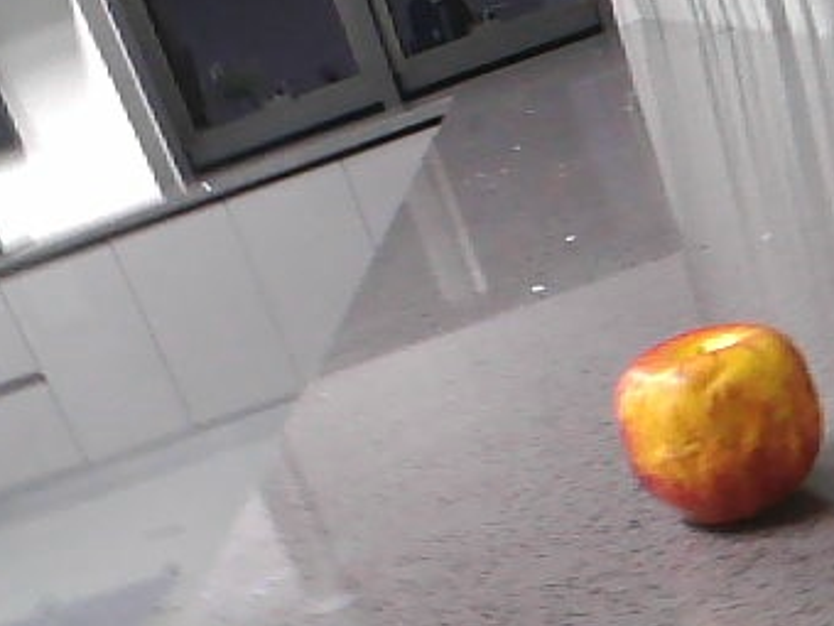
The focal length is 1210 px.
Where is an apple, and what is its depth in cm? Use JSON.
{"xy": [717, 406], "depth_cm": 41.2}
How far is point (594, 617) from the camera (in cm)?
41.2
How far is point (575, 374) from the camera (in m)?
0.685
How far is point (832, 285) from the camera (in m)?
0.668
